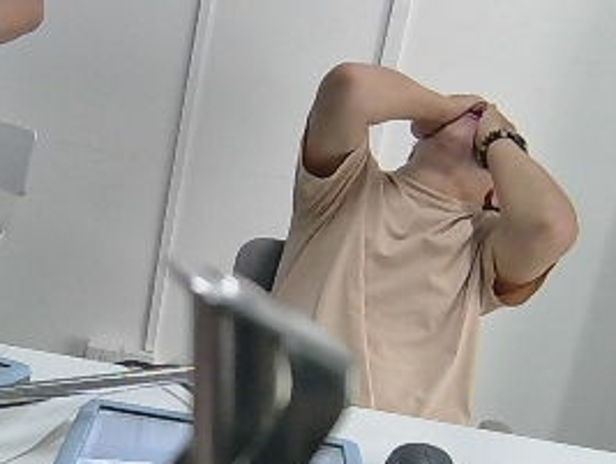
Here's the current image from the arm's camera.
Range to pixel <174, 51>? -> around 249.5 cm
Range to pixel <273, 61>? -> around 251.2 cm
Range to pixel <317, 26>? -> around 250.3 cm
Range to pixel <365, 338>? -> around 168.2 cm
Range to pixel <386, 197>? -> around 179.1 cm
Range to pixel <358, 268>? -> around 172.3 cm
